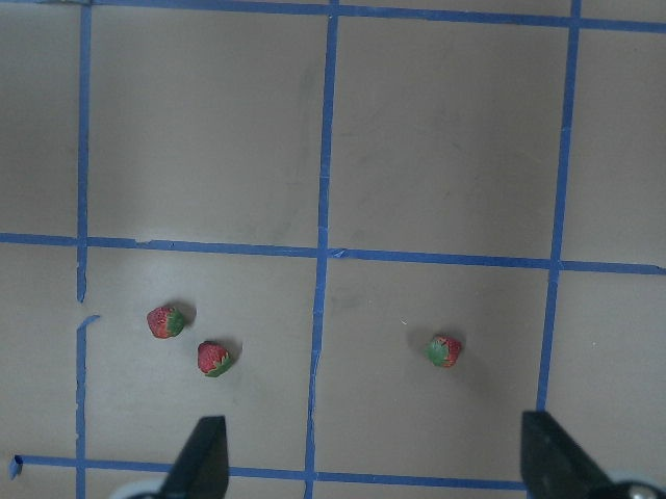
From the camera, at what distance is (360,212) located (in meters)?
0.49

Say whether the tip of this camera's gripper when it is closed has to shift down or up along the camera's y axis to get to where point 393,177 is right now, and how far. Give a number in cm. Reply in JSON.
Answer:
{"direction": "up", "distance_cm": 13.2}

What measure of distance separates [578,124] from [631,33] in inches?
3.89

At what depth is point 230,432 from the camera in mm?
508

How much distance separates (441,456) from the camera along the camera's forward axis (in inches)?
20.06

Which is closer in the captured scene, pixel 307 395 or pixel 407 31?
pixel 407 31

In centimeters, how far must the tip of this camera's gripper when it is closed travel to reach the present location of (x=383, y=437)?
37.6

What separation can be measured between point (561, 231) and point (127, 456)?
508 mm

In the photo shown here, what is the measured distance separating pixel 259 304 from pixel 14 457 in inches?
12.30

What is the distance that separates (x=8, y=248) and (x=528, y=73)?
54.9 cm

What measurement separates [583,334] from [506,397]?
10.2 centimetres

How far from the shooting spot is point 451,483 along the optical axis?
0.51 metres

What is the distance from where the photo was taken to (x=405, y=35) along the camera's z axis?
0.47 meters

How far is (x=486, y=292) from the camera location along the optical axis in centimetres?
49.3

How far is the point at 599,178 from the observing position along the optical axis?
48.0cm

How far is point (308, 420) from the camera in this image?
507 mm

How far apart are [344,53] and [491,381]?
1.192ft

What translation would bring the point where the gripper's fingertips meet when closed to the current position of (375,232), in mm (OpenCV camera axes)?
(29, -77, 327)

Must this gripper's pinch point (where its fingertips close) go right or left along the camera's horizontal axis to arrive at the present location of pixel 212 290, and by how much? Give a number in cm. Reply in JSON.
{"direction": "left", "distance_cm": 13.7}

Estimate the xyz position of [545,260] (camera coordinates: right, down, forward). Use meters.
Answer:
(0.214, 0.009, 0.489)

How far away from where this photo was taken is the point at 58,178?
0.48 metres

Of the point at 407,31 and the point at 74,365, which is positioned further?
the point at 74,365

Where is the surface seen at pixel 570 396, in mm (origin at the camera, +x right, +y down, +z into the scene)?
(246, 152, 502)

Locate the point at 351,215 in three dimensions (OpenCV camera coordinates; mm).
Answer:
(17, -36, 486)
